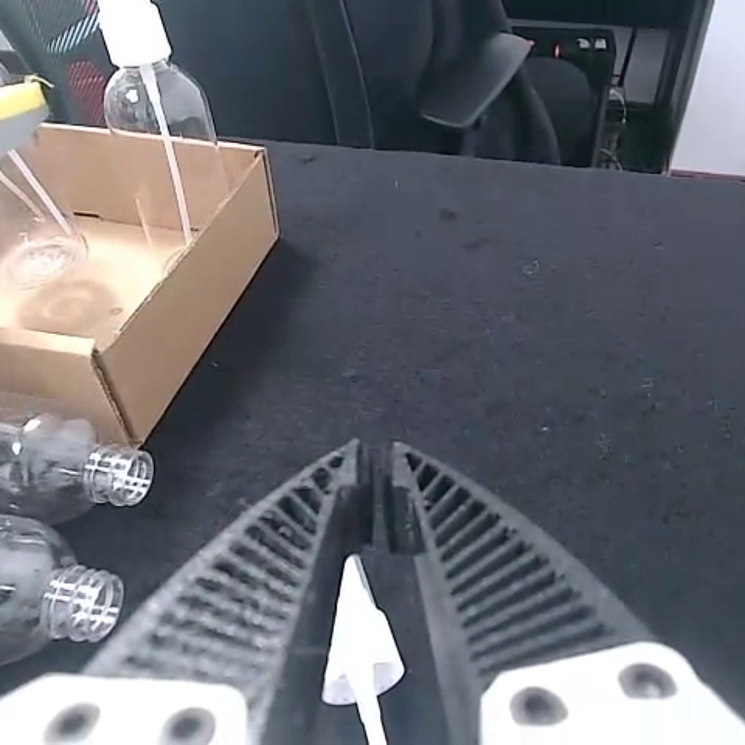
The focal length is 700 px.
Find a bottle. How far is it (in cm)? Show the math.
Position in the image: (19, 593)
Opposite edges: (31, 520), (31, 652)
Size in pixels = 652 − 520 = 132 px
True size ≈ 3.8 cm
Distance from the camera = focal length × true size ÷ size in pixels = 700 × 3.8 ÷ 132 = 20.2 cm
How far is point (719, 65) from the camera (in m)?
1.54
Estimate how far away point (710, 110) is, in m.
1.60
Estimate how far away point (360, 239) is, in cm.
34.5
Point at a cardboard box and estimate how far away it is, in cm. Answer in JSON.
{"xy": [107, 349], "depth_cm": 22.0}
